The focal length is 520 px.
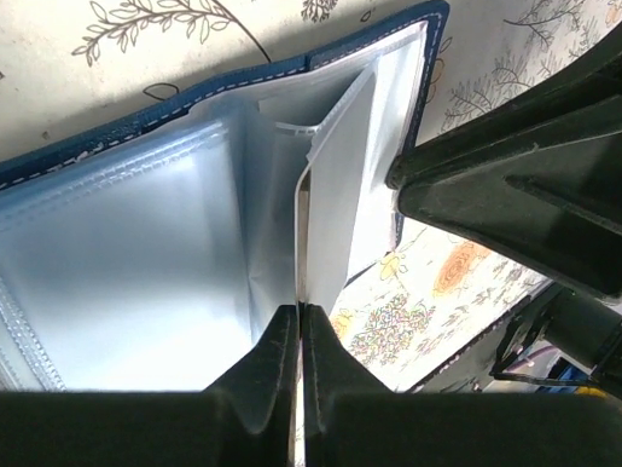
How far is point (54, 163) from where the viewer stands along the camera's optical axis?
0.101 meters

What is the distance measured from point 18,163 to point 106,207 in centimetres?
2.0

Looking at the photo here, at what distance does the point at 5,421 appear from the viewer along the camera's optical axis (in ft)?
0.106

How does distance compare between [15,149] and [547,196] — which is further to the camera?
[547,196]

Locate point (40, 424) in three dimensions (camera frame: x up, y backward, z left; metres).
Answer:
(-0.012, -0.032, 0.017)

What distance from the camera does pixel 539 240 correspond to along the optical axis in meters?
0.173

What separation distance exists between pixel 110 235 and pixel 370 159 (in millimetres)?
85

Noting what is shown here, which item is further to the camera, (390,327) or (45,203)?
(390,327)

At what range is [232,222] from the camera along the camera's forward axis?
140mm

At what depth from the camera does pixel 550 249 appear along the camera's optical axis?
0.174 m

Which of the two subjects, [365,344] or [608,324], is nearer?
[365,344]

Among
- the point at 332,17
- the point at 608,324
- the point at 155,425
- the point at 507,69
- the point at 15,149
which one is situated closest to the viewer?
the point at 155,425

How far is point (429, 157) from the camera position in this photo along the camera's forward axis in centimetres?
17.8

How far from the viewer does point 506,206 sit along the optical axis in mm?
167

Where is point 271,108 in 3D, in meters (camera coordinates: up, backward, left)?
(0.031, -0.131, 0.010)

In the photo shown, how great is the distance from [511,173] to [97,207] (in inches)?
4.69

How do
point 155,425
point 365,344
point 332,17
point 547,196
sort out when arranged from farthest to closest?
point 365,344
point 547,196
point 332,17
point 155,425

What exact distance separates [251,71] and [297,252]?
2.06 inches

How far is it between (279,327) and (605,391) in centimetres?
47.3

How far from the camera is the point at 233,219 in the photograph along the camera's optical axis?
0.139m

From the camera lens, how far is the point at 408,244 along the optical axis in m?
0.237

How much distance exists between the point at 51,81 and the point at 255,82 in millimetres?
46

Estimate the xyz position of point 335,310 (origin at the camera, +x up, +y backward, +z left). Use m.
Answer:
(-0.033, -0.221, -0.010)
